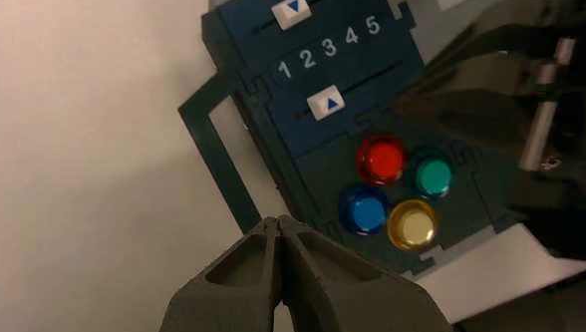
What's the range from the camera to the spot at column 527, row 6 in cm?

approximately 18.9 centimetres

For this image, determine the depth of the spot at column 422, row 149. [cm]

approximately 28.1 centimetres

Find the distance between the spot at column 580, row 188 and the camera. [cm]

approximately 13.6 centimetres

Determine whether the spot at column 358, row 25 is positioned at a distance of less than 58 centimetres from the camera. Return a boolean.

true

